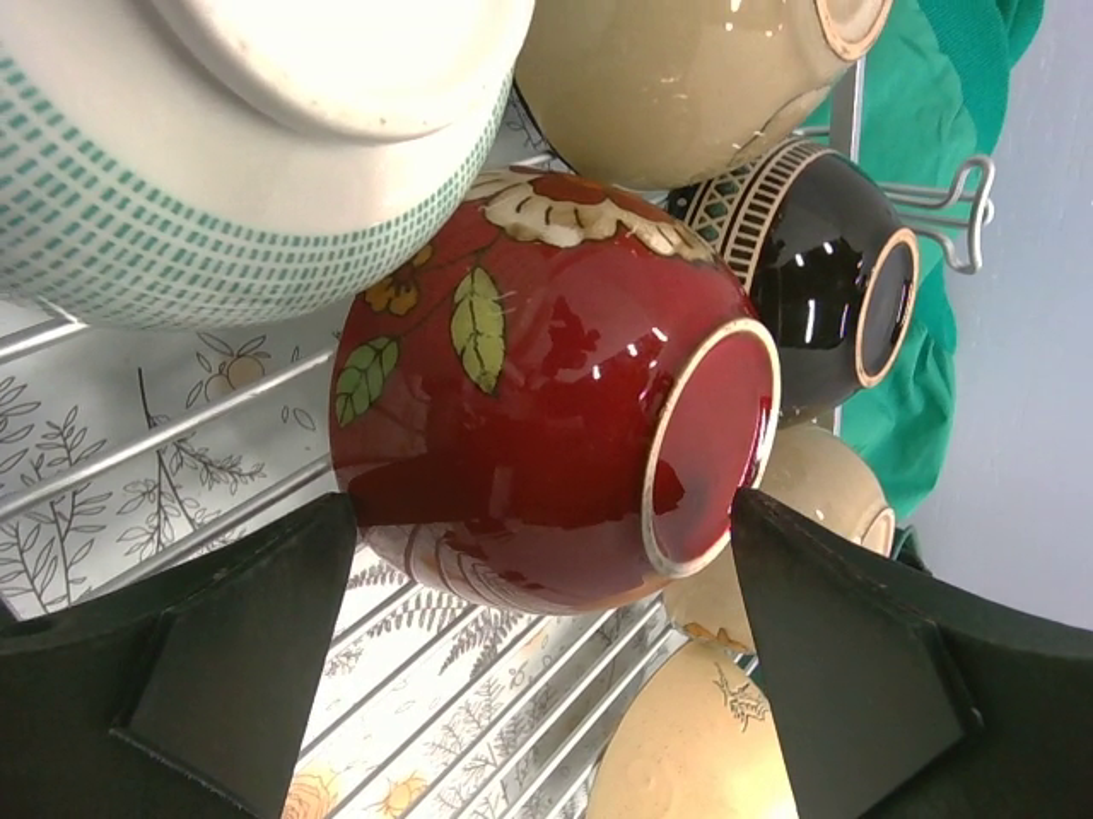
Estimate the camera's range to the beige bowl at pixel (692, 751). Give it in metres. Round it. The beige bowl at pixel (692, 751) sits about 0.26 m away.
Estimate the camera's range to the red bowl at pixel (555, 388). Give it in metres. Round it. The red bowl at pixel (555, 388) sits about 0.12 m away.
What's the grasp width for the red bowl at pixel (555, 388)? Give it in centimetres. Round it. Maybe 10 cm.
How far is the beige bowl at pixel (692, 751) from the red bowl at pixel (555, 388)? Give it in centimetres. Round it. It's about 21 cm.
